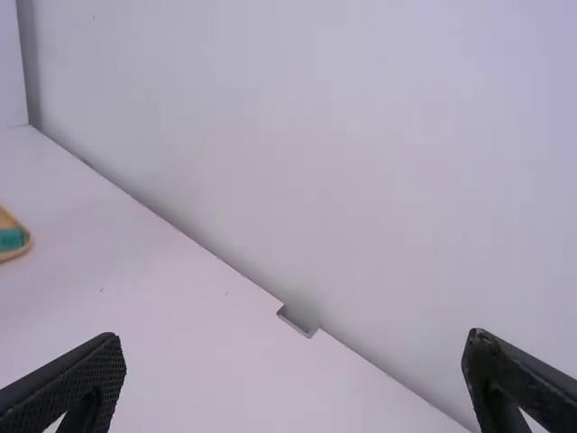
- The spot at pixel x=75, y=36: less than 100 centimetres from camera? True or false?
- true
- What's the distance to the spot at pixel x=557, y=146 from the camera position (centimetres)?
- 34.4 centimetres
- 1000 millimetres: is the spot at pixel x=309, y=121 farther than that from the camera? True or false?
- false
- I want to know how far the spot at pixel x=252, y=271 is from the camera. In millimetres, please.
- 616 millimetres
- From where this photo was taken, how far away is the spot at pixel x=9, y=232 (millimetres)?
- 484 millimetres
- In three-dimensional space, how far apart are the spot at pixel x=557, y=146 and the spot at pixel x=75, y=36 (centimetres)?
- 79.0 centimetres
